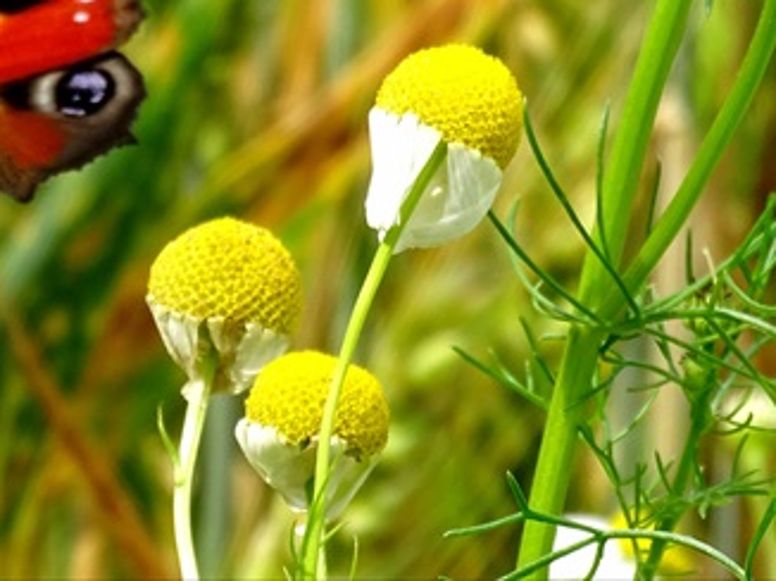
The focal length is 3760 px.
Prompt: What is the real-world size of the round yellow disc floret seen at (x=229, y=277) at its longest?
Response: 12 mm.

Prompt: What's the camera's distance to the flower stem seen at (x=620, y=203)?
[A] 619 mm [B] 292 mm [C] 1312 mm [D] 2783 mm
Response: [B]

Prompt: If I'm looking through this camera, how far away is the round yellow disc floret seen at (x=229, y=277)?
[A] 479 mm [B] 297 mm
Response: [B]

